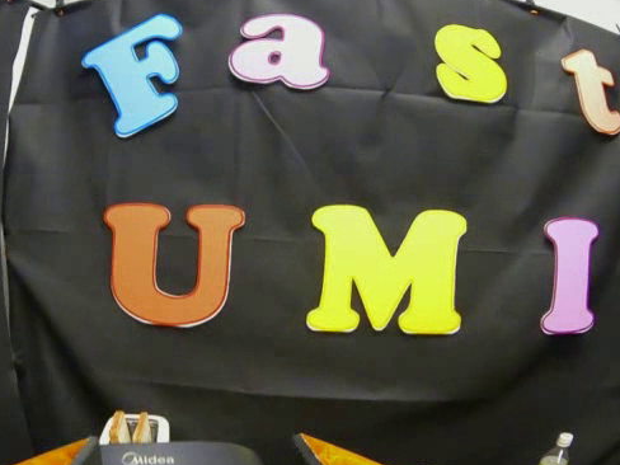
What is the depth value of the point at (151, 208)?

786 mm.

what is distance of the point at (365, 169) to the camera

798 mm.

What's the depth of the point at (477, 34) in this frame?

794 mm.

